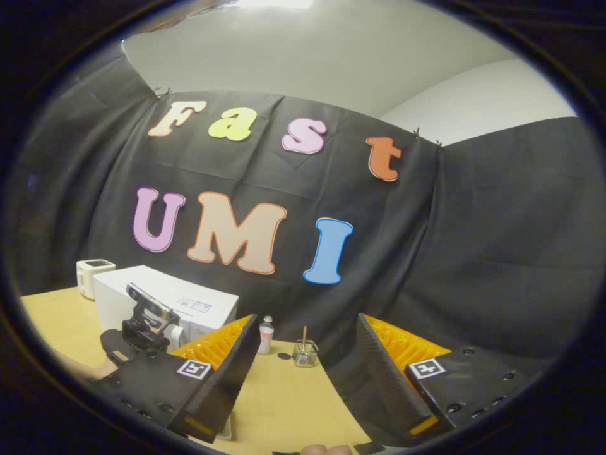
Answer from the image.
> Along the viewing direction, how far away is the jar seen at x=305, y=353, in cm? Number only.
61.1
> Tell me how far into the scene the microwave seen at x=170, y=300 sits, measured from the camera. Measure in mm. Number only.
444
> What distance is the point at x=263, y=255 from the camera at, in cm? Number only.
78.2
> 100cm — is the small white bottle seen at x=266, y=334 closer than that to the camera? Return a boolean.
True
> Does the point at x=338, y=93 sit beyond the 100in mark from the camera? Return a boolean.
False
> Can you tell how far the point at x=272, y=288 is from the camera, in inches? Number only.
30.9
